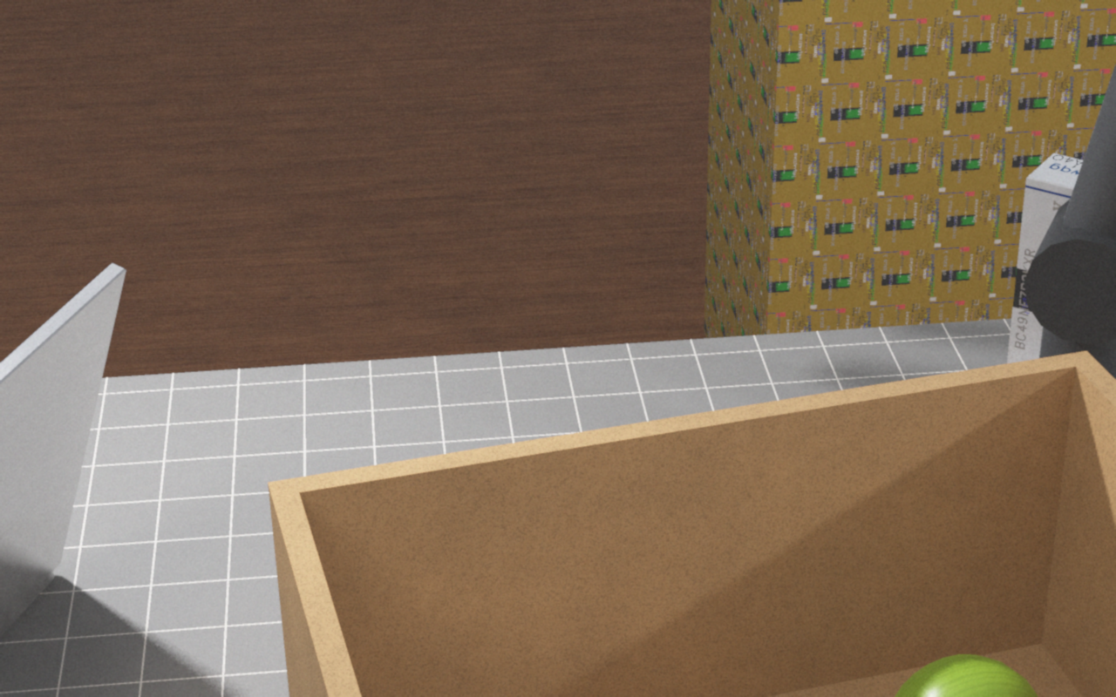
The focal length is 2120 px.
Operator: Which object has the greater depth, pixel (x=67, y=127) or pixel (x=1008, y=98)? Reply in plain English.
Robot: It's pixel (x=67, y=127).
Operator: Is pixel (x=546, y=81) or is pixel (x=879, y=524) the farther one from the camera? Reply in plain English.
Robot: Pixel (x=546, y=81) is further.
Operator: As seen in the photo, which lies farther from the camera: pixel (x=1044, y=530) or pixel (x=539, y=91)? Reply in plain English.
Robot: Pixel (x=539, y=91) is the farther one.
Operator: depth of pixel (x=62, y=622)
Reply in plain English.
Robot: That's 1.14 metres.
